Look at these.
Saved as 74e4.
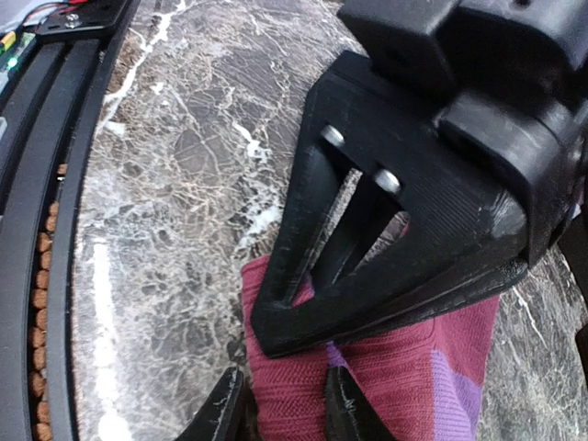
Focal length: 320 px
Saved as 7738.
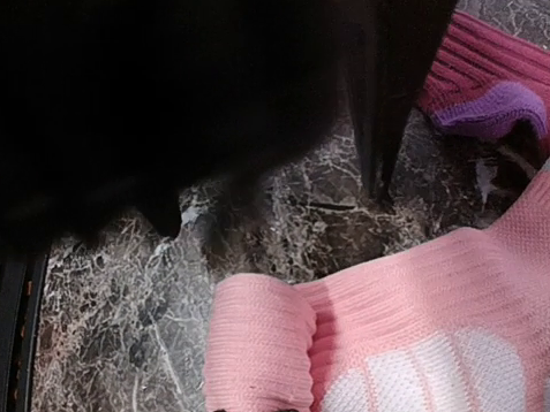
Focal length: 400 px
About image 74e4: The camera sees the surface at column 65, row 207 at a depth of 11 cm.
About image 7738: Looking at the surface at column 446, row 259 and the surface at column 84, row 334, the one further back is the surface at column 84, row 334.
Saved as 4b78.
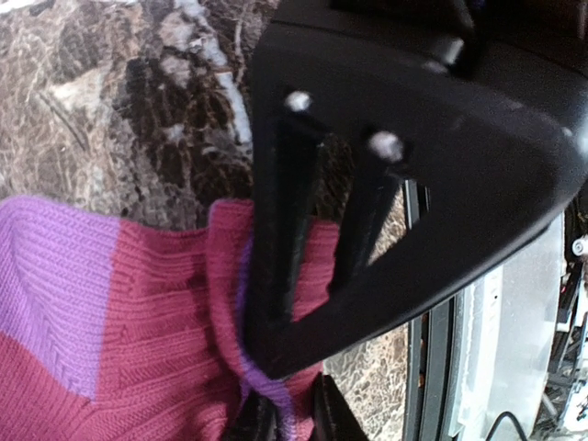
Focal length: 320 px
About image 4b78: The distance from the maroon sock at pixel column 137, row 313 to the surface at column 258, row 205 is 4 cm.
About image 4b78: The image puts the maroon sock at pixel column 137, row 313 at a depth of 7 cm.
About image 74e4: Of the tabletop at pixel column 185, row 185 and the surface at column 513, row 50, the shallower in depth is the surface at column 513, row 50.
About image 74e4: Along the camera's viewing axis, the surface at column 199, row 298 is 11 cm out.
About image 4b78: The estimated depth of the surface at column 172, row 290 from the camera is 7 cm.
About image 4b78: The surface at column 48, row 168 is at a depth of 6 cm.
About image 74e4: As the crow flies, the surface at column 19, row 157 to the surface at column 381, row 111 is 17 cm.
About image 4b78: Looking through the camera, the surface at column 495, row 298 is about 20 cm away.
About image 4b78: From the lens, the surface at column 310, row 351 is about 6 cm away.
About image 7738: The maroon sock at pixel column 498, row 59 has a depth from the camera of 15 cm.
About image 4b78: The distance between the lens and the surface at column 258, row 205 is 7 cm.
